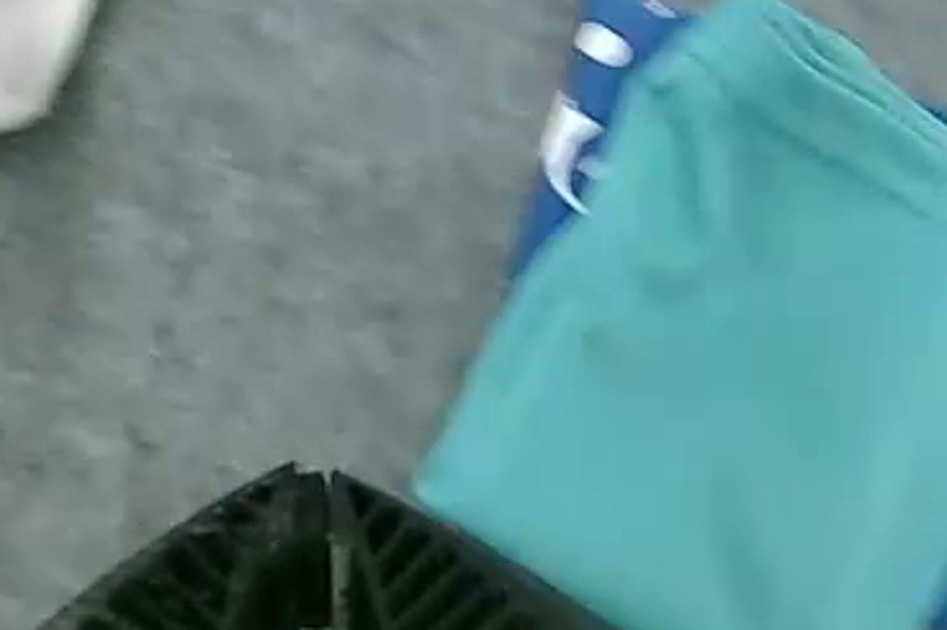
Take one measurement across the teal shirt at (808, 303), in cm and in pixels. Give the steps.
Actual size ≈ 15.9 cm
Endpoints: (621, 628), (921, 109)
Size in pixels = √((921 − 621)² + (628 − 109)²) = 599 px
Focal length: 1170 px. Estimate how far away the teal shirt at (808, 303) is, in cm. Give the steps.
Depth = focal length × actual size ÷ size in pixels = 1170 × 15.9 ÷ 599 = 31.1 cm
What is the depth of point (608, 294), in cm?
30.6
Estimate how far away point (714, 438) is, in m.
0.313
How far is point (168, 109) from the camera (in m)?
0.306
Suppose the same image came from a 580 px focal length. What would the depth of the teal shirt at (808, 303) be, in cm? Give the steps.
Depth = focal length × actual size ÷ size in pixels = 580 × 15.9 ÷ 599 = 15.4 cm
